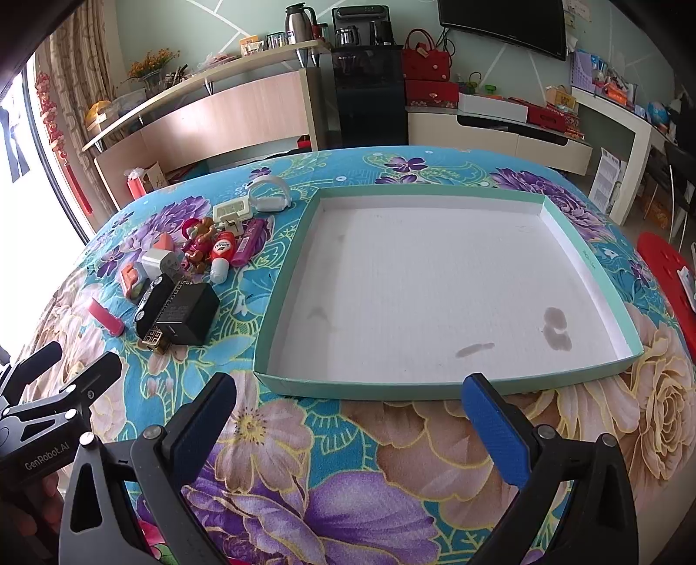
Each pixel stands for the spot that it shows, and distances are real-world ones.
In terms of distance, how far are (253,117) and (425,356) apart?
1.569 m

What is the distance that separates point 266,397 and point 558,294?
0.847ft

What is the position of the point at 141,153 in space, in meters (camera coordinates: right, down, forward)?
(-1.320, -0.935, 1.138)

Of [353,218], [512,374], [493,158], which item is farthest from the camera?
[493,158]

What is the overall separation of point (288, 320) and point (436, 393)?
0.399 feet

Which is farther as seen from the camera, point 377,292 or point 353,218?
point 353,218

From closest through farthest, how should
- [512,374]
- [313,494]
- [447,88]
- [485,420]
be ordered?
[485,420] → [313,494] → [512,374] → [447,88]

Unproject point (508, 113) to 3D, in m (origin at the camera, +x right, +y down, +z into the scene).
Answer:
(0.893, -1.023, 0.999)

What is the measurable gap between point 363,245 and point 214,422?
0.689 feet

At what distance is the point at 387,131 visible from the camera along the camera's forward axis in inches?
44.08

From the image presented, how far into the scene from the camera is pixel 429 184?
273 millimetres

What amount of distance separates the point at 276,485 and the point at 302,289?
156 mm

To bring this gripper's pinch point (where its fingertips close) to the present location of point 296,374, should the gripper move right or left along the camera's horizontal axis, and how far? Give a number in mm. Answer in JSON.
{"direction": "left", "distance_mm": 36}

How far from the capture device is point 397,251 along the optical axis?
9.65 inches

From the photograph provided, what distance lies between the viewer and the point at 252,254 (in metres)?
0.278

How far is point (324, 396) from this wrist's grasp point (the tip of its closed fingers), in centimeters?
3.8

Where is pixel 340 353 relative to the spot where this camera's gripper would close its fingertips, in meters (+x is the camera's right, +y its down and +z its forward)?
(-0.005, 0.002, 0.054)

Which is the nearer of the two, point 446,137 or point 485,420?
point 485,420

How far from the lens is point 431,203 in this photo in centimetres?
28.6

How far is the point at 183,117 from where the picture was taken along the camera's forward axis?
3.600 ft

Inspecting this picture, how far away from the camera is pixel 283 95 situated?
1089 millimetres

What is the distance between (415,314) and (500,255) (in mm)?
116

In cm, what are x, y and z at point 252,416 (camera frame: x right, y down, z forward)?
(-6.3, 7.9, 15.8)

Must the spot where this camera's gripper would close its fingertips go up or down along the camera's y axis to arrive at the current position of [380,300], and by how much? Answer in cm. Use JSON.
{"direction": "up", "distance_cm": 3.5}

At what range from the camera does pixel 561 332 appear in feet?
0.535

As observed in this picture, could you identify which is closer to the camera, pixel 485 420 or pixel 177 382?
pixel 485 420

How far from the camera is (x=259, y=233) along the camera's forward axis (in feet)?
0.986
